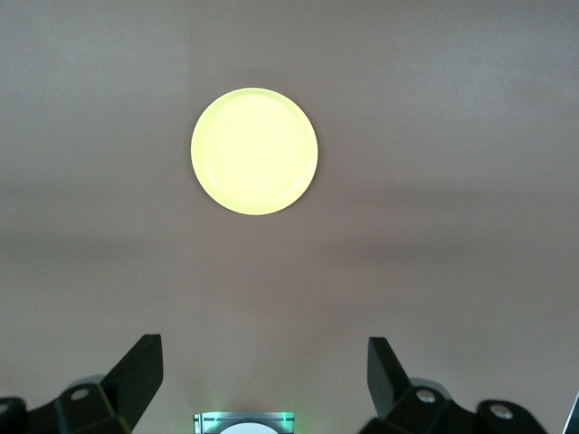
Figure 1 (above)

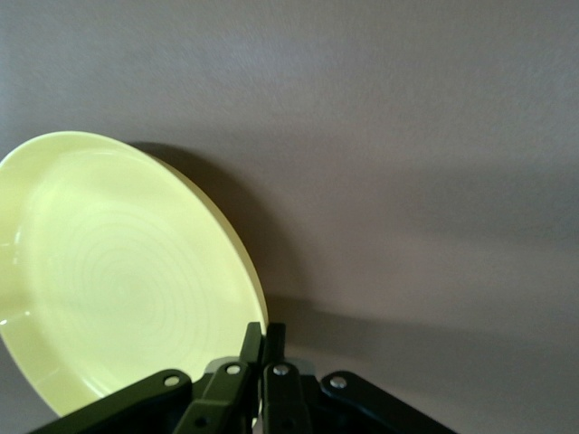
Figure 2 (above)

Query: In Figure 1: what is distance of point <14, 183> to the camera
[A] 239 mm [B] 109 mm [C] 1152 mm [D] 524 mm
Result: D
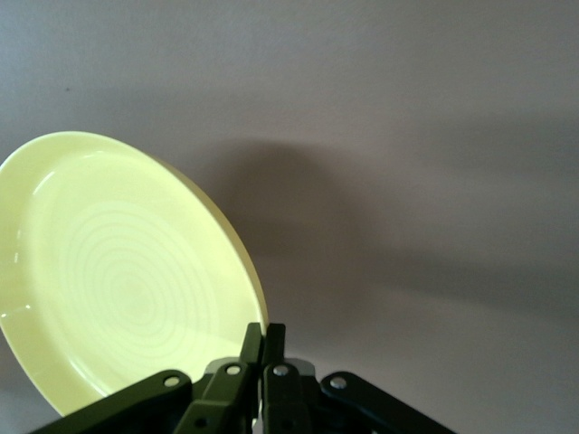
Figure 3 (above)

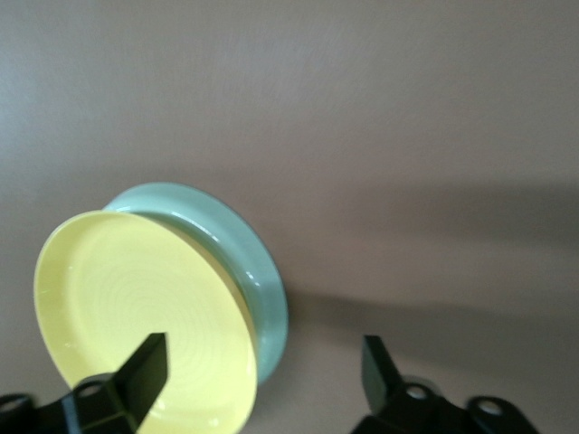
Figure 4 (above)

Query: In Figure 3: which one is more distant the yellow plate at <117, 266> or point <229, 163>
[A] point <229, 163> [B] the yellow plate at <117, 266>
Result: A
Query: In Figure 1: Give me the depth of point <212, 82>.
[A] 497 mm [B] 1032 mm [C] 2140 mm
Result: A
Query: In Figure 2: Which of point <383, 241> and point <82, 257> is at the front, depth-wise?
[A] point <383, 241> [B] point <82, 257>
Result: A
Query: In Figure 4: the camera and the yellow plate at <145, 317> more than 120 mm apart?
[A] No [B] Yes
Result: B
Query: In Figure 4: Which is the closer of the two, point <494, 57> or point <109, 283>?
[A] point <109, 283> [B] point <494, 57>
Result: B
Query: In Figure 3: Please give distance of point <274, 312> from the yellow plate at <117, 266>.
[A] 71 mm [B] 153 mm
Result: B
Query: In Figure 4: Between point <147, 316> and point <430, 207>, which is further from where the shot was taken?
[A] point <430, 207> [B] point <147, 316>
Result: B
